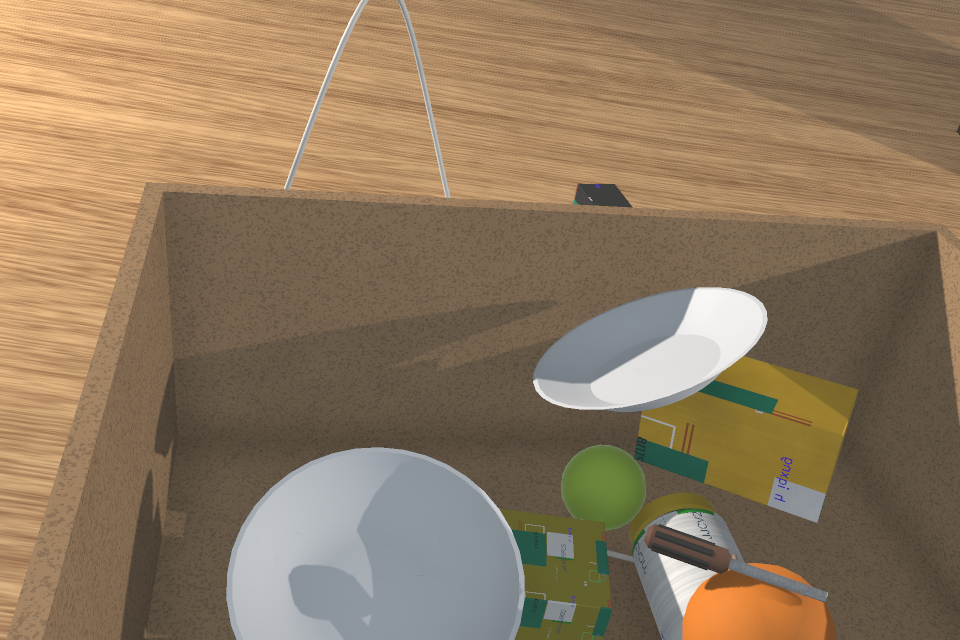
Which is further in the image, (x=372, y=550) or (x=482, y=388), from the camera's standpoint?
(x=482, y=388)

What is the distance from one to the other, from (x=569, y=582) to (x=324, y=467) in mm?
165

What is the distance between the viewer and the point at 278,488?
54.1cm

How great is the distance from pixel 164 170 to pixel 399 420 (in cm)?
52.9

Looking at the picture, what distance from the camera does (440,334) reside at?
28.02 inches

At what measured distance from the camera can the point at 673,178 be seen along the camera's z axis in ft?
4.20

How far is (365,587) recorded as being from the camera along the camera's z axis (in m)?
0.54

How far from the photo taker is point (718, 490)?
0.77 m

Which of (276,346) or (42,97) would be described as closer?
(276,346)

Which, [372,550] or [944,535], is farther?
[944,535]

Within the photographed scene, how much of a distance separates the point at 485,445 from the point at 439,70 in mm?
894

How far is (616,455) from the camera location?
649 millimetres

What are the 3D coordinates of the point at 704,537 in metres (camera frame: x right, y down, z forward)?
(0.150, 0.145, 0.620)

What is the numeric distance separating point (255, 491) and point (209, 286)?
15.9cm

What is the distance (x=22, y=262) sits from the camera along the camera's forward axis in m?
0.91

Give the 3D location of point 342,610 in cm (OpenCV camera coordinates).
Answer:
(-7.9, 16.6, 53.3)

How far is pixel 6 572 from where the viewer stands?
0.61 m
